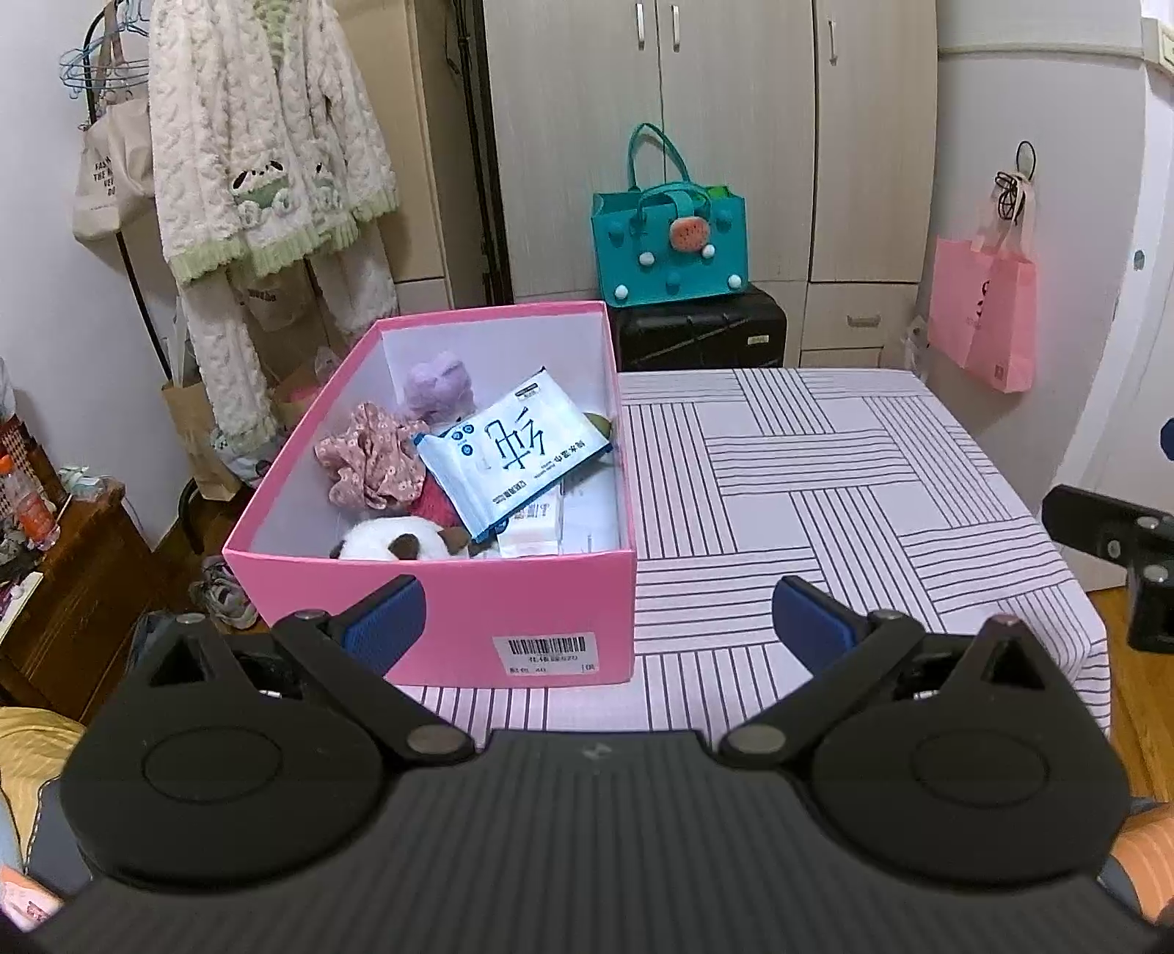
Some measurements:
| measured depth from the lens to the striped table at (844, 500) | 0.385 metres |
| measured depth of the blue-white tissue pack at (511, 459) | 0.368 metres |
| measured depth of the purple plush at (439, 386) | 0.384 metres |
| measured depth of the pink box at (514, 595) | 0.225 metres |
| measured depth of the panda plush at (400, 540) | 0.272 metres |
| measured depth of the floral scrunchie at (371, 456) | 0.334 metres |
